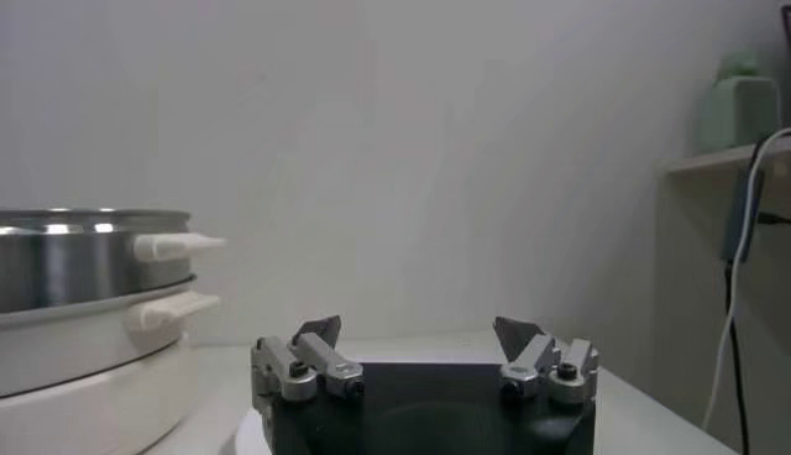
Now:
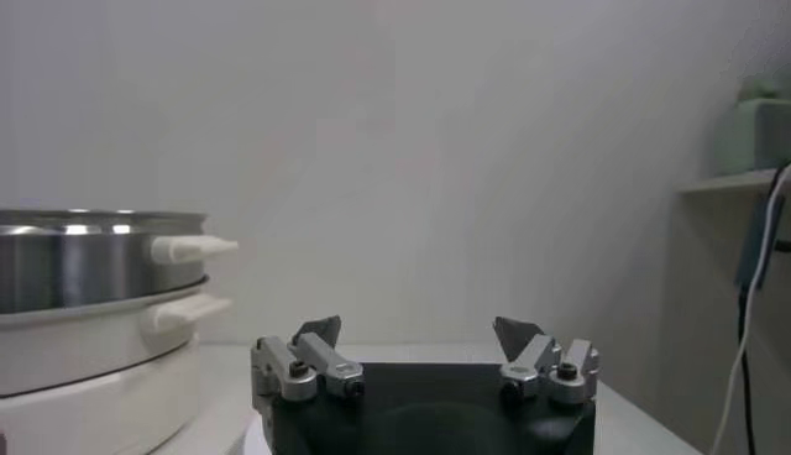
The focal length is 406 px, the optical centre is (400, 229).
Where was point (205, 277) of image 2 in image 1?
[193, 275]
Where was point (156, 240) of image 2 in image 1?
[138, 238]
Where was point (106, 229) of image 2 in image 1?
[88, 228]
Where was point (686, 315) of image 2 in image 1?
[676, 294]
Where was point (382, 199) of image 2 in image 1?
[370, 192]
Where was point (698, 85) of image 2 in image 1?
[678, 66]
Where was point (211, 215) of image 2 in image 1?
[196, 213]
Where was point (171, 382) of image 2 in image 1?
[162, 380]
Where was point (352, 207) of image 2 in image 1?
[340, 201]
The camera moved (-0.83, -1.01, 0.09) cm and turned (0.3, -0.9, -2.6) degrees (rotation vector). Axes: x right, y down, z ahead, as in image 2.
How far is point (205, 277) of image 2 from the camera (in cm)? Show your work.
Match in image 1: (193, 275)
Lens distortion: small
Corrected for the turn = (193, 275) rotated by (-0.3, 0.9, 2.6) degrees = (199, 268)
Shift in y = 268 - 277 = -9 px, too small to triangulate
Depth ≈ 43.9 cm
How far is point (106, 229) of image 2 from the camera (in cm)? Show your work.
Match in image 1: (88, 228)
Lens distortion: small
Corrected for the turn = (88, 228) rotated by (-0.3, 0.9, 2.6) degrees = (98, 216)
Shift in y = 216 - 229 = -13 px
Pixels from centre = 216 - 229 = -13 px
Depth = (focal length × move down - pixels from centre × move ahead) / shift = (406 × (-1.01) - (-13) × 0.09) / (-13) = (-410.06 - (-1.17)) / (-13) = -408.89 / (-13) = 31.5 cm
